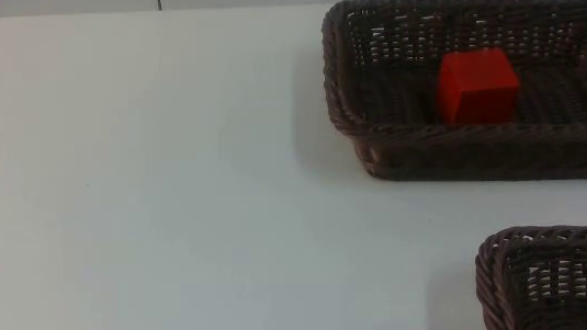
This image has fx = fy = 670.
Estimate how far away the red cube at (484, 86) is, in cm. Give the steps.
Real size ≈ 6.5 cm
Edge pixels: (438, 86), (519, 86)
Size in pixels = 519 − 438 = 81 px
Depth = focal length × real size / size in pixels = 670 × 6.5 / 81 = 53.8 cm
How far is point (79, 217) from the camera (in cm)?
55.0
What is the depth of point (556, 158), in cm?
52.3
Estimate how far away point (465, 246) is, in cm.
51.6
